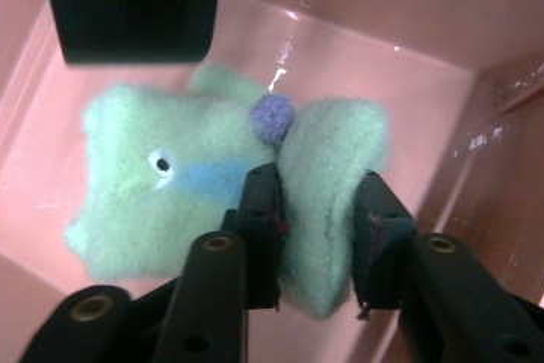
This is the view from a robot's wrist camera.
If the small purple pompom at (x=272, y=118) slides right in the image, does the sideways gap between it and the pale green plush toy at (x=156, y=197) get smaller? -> no
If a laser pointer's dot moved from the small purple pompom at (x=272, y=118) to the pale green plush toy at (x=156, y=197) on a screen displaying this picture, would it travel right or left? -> left
